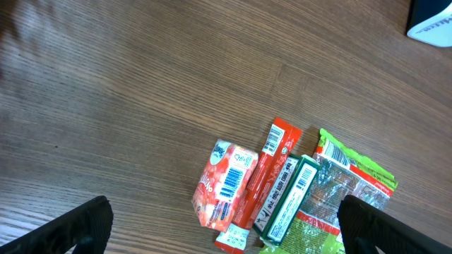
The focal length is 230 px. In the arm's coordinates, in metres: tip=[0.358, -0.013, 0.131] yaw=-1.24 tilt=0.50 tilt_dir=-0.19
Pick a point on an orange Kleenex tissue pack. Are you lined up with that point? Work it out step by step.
Orange Kleenex tissue pack: pixel (222, 187)
Where the gripper would land: (188, 155)
Gap right in the picture ≈ 0.023 m
Gap up in the picture ≈ -0.019 m
Picture right, in the arm's axes = (cos(yaw), sin(yaw)) = (cos(-1.24), sin(-1.24)) = (0.325, -0.946)
Picture up, in the arm's axes = (-sin(yaw), cos(yaw)) = (0.946, 0.325)
Move = gap right * picture right + gap up * picture up = 0.023 * (0.325, -0.946) + (-0.019) * (0.946, 0.325) = (-0.010, -0.028) m
Goal = tip + move = (0.358, -0.013) + (-0.010, -0.028) = (0.348, -0.041) m
Distance to move = sqrt((-0.010)^2 + (-0.028)^2) = 0.030 m
Lined up (within 0.02 m)? 0.030 >= 0.02, so no
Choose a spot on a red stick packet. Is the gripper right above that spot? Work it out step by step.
Red stick packet: pixel (261, 184)
Where the gripper would land: (188, 155)
Gap right in the picture ≈ 0.078 m
Gap up in the picture ≈ -0.032 m
Picture right, in the arm's axes = (cos(yaw), sin(yaw)) = (cos(-1.24), sin(-1.24)) = (0.325, -0.946)
Picture up, in the arm's axes = (-sin(yaw), cos(yaw)) = (0.946, 0.325)
Move = gap right * picture right + gap up * picture up = 0.078 * (0.325, -0.946) + (-0.032) * (0.946, 0.325) = (-0.005, -0.084) m
Goal = tip + move = (0.358, -0.013) + (-0.005, -0.084) = (0.353, -0.097) m
Distance to move = sqrt((-0.005)^2 + (-0.084)^2) = 0.084 m
Lined up (within 0.02 m)? 0.084 >= 0.02, so no
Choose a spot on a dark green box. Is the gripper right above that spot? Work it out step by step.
Dark green box: pixel (287, 197)
Where the gripper would land: (188, 155)
Gap right in the picture ≈ 0.095 m
Gap up in the picture ≈ -0.040 m
Picture right, in the arm's axes = (cos(yaw), sin(yaw)) = (cos(-1.24), sin(-1.24)) = (0.325, -0.946)
Picture up, in the arm's axes = (-sin(yaw), cos(yaw)) = (0.946, 0.325)
Move = gap right * picture right + gap up * picture up = 0.095 * (0.325, -0.946) + (-0.040) * (0.946, 0.325) = (-0.007, -0.103) m
Goal = tip + move = (0.358, -0.013) + (-0.007, -0.103) = (0.351, -0.116) m
Distance to move = sqrt((-0.007)^2 + (-0.103)^2) = 0.103 m
Lined up (within 0.02 m)? 0.103 >= 0.02, so no
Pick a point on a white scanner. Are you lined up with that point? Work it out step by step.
White scanner: pixel (431, 25)
Where the gripper would land: (188, 155)
Gap right in the picture ≈ 0.286 m
Gap up in the picture ≈ 0.155 m
Picture right, in the arm's axes = (cos(yaw), sin(yaw)) = (cos(-1.24), sin(-1.24)) = (0.325, -0.946)
Picture up, in the arm's axes = (-sin(yaw), cos(yaw)) = (0.946, 0.325)
Move = gap right * picture right + gap up * picture up = 0.286 * (0.325, -0.946) + 0.155 * (0.946, 0.325) = (0.240, -0.220) m
Goal = tip + move = (0.358, -0.013) + (0.240, -0.220) = (0.598, -0.233) m
Distance to move = sqrt(0.240^2 + (-0.220)^2) = 0.326 m
Lined up (within 0.02 m)? 0.326 >= 0.02, so no
